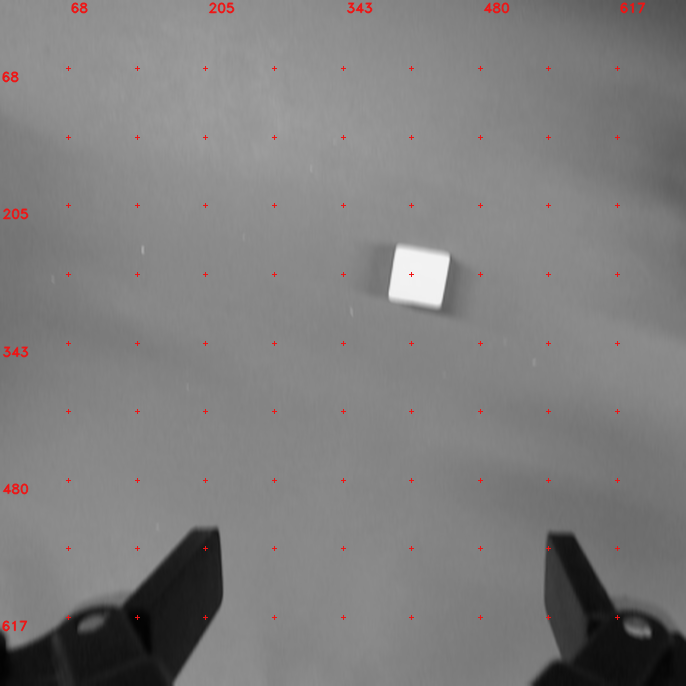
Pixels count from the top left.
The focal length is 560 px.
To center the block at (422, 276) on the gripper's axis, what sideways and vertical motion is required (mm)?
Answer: 12 mm to the right, 82 mm up
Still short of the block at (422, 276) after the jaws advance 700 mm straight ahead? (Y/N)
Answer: N
